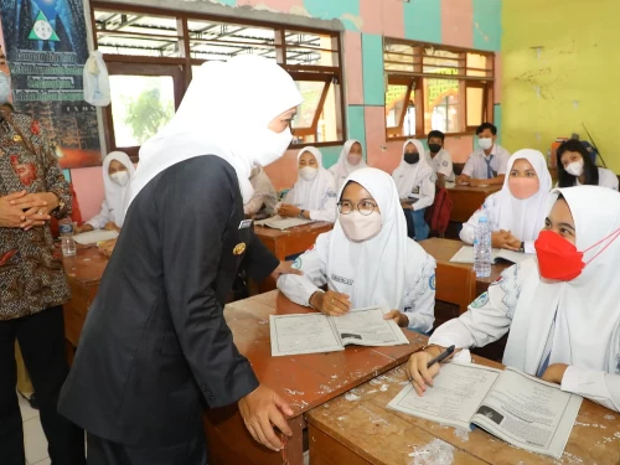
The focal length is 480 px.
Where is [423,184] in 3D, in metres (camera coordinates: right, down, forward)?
(1.19, -0.50, 4.98)

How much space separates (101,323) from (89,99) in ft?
11.0

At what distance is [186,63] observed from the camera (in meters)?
4.49

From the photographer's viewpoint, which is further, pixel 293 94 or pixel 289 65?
pixel 289 65

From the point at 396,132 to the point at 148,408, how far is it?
574 cm

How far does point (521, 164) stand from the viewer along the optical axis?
285cm

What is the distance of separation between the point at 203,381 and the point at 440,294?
157 centimetres

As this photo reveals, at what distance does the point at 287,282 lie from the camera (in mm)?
1784

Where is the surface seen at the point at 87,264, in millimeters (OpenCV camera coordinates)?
(-1172, 170, 2611)

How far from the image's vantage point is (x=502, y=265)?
2294 millimetres

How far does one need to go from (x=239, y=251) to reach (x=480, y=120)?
7.22 metres

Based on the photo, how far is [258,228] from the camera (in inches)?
136

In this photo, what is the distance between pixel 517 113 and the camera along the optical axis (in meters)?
7.33

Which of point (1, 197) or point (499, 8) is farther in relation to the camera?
point (499, 8)

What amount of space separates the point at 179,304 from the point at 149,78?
3.97 metres

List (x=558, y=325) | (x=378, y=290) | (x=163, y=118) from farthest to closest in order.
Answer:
1. (x=163, y=118)
2. (x=378, y=290)
3. (x=558, y=325)

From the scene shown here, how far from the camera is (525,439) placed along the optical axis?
89 cm

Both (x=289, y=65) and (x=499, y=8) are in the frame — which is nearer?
(x=289, y=65)

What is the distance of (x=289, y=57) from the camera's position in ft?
17.0

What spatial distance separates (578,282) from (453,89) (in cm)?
617

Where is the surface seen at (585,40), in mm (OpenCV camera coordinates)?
(3757, -2618, 6383)

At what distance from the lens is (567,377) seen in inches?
41.9

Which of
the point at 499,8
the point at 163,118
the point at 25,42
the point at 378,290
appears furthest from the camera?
the point at 499,8
